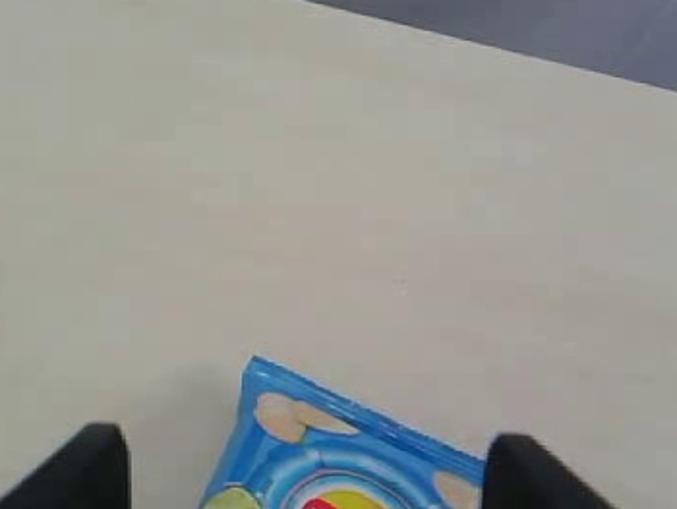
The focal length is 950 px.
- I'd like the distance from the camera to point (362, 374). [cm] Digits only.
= 44.8
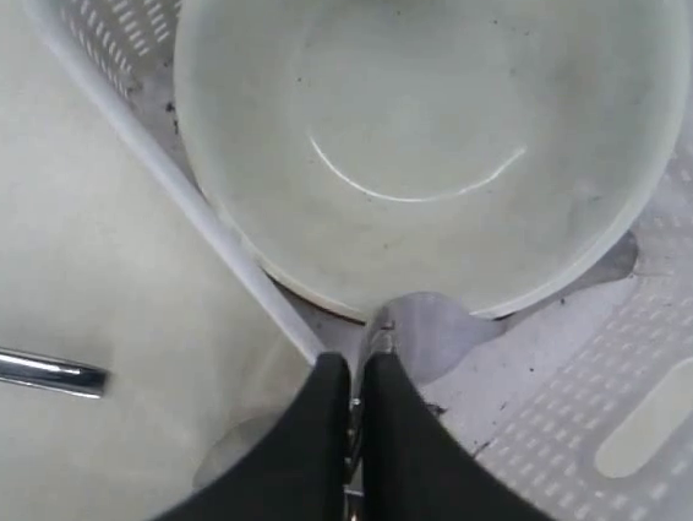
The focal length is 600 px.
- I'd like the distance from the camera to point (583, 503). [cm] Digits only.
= 19.9
